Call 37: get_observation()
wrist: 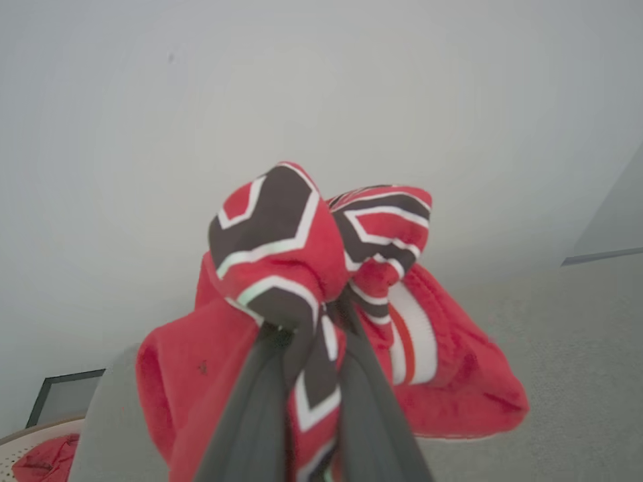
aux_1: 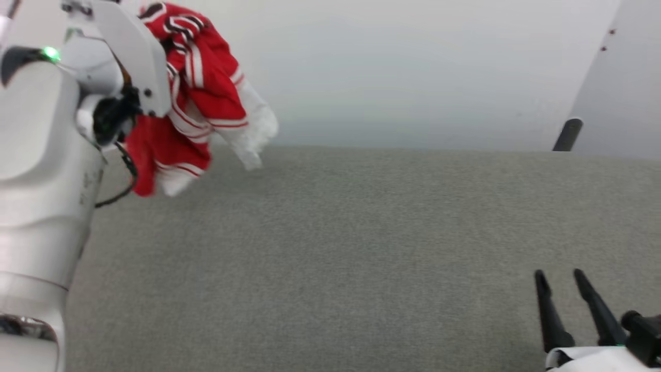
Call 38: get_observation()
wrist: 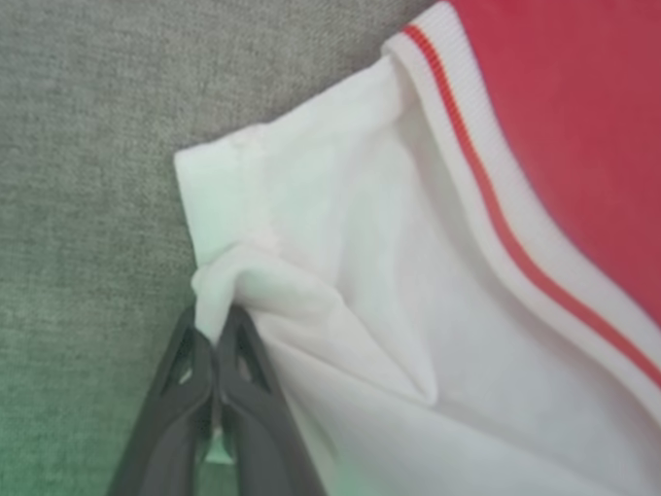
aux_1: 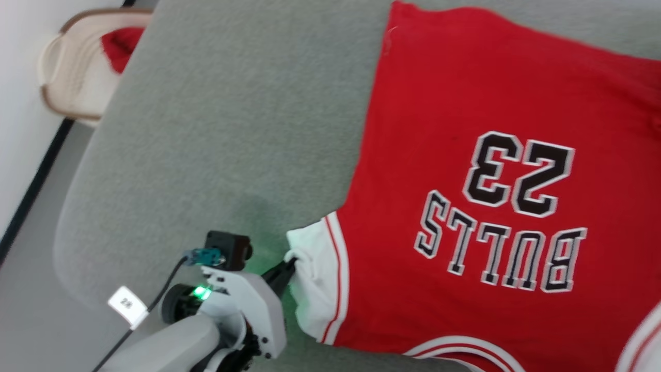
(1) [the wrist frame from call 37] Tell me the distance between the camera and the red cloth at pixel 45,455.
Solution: Roughly 52.1 cm.
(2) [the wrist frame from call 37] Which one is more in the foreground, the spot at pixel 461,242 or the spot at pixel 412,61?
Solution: Pretty sure it's the spot at pixel 412,61.
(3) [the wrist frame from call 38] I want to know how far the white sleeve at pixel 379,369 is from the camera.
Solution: 9.8 cm, roughly.
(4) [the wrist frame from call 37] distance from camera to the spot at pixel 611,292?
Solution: Roughly 49.6 cm.
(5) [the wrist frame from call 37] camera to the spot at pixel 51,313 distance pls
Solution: It's 57.7 cm away.
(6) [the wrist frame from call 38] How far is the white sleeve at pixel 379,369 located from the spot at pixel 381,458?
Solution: It comes to 1.8 cm.
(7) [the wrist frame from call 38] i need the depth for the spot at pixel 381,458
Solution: Maybe 9.9 cm.
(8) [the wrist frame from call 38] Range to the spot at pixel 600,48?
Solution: Around 12.6 cm.
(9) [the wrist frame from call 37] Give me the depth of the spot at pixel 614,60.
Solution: I'd say 44.3 cm.
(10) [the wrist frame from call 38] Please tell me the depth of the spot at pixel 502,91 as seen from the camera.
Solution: About 11.2 cm from the camera.
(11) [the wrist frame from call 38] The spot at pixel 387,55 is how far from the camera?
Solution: The spot at pixel 387,55 sits about 10.4 cm away.
